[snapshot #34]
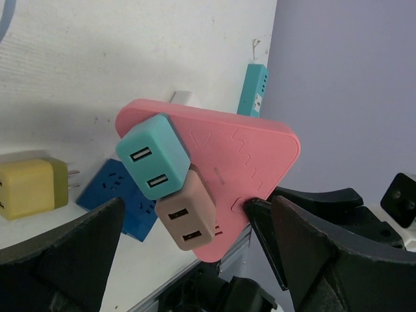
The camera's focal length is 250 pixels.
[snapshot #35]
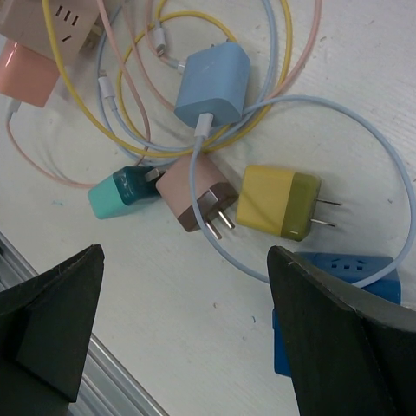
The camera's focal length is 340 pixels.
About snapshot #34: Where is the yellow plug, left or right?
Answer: left
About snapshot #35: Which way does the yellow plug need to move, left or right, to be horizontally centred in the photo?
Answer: left
